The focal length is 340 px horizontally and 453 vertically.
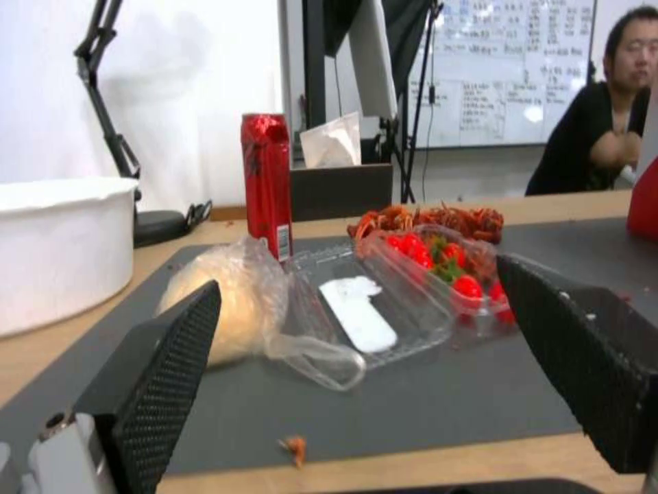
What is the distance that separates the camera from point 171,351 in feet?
0.288

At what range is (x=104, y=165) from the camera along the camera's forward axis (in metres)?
0.721

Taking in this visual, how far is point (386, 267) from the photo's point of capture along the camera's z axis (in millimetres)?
362

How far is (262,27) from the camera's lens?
708 mm

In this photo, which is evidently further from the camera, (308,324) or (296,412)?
(308,324)

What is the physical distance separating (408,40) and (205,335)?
1.361 m

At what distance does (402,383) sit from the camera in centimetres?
22.0

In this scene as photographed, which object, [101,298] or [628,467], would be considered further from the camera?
[101,298]

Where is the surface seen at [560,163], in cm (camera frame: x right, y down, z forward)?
(115.0, -32.0, 162.9)

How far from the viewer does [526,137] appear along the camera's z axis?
2567 mm

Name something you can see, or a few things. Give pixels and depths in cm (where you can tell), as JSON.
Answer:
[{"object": "red soda can", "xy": [266, 182], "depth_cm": 39.5}, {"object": "bagged pale bun", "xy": [230, 298], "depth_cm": 24.0}, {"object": "clear plastic clamshell box", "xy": [404, 294]}, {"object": "white bowl", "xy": [58, 243], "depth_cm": 30.4}]

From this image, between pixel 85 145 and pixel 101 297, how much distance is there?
0.497m

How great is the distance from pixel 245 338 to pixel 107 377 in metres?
0.167

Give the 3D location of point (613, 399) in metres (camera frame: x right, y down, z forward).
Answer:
(0.060, 0.024, 0.069)

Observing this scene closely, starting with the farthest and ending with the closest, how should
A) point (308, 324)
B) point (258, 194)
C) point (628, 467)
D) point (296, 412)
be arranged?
point (258, 194) → point (308, 324) → point (296, 412) → point (628, 467)

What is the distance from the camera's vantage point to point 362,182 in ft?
2.186

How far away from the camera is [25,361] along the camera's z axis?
0.882ft

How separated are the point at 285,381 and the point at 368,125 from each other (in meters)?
2.355
